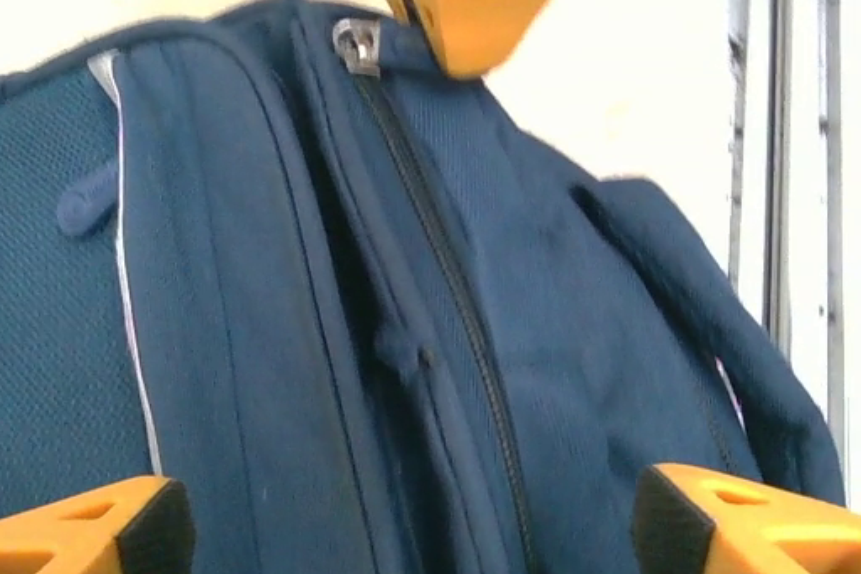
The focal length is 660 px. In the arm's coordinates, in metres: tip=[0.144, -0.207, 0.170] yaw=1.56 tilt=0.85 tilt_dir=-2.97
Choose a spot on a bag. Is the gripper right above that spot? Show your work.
Bag: at (293, 280)
Where the gripper would land: (436, 502)
Gap right in the image ≈ -0.030 m
Gap up in the image ≈ 0.045 m
Image right, in the arm's axes = (cos(yaw), sin(yaw)) = (cos(1.56), sin(1.56)) = (0.011, 1.000)
Image up, in the arm's axes = (-sin(yaw), cos(yaw)) = (-1.000, 0.011)
Move = gap right × image right + gap up × image up = -0.030 × (0.011, 1.000) + 0.045 × (-1.000, 0.011) = (-0.045, -0.030) m
Target = tip + move = (0.144, -0.207) + (-0.045, -0.030) = (0.099, -0.237) m
Distance to move = √((-0.045)² + (-0.030)²) = 0.054 m
Lined up (within 0.02 m)? 0.054 ≥ 0.02, so no
